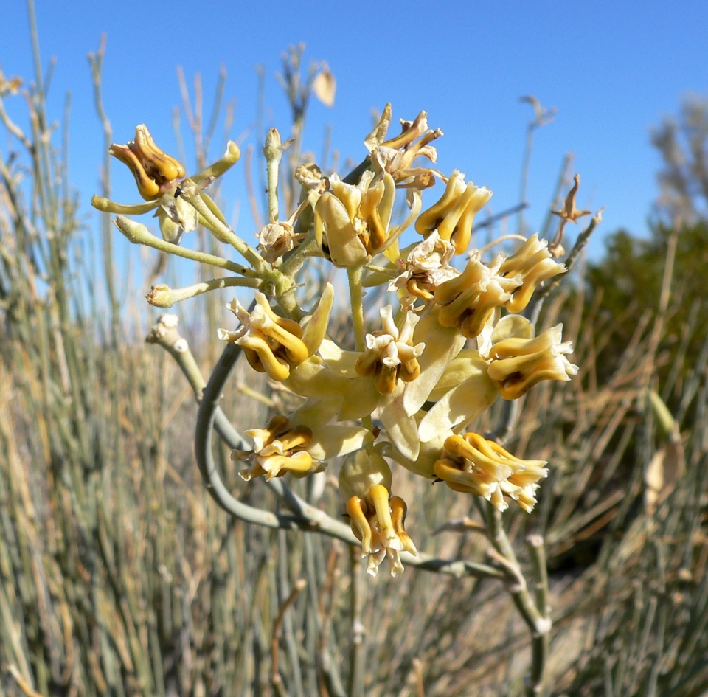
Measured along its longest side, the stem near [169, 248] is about 1.7 cm.
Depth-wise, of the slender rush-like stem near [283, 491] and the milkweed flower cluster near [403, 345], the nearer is the milkweed flower cluster.
